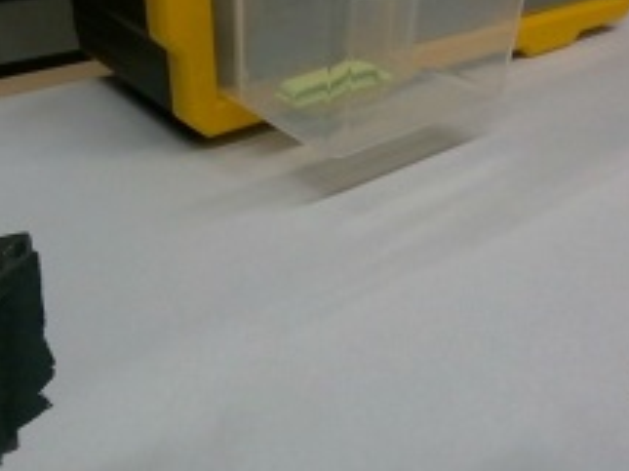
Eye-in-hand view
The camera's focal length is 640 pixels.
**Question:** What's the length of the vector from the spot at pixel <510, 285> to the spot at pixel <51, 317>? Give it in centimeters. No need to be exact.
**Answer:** My estimate is 16 centimeters.

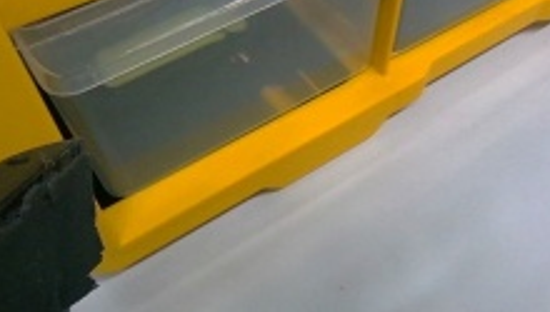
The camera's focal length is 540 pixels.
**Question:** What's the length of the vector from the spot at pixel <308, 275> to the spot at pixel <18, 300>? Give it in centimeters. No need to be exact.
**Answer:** My estimate is 13 centimeters.

